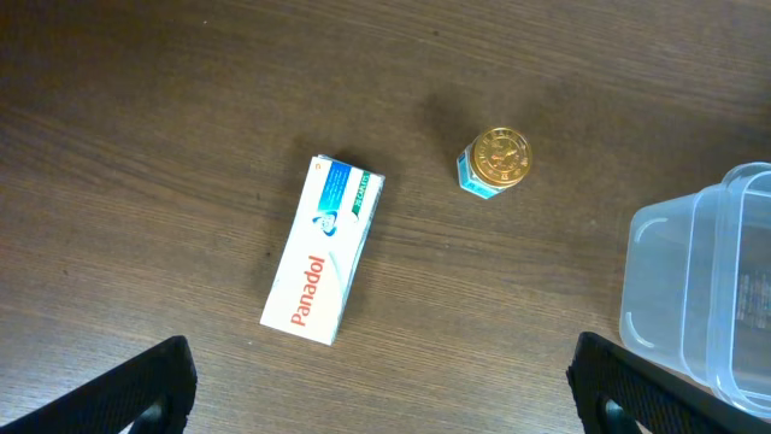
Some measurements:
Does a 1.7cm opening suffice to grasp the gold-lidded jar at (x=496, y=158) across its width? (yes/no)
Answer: No.
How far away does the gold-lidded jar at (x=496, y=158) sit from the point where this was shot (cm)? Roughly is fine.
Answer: 26
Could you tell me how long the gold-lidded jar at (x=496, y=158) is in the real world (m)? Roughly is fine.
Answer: 0.06
